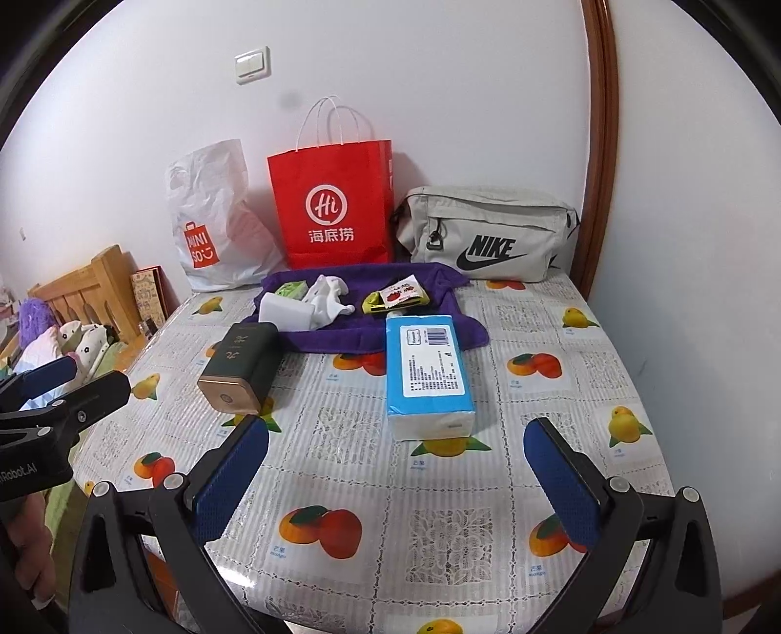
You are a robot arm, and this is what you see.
How wide does the hand have to open to take the blue tissue pack? Tell me briefly.
Answer: About 8.8 centimeters, judging by the image.
Seen from the camera, which is farther off, the grey nike bag or the blue tissue pack? Tell me briefly.
Answer: the grey nike bag
What's the camera's distance to the purple towel @ (x=356, y=333)? Answer in a sentence.
Answer: Its depth is about 42.0 centimeters.
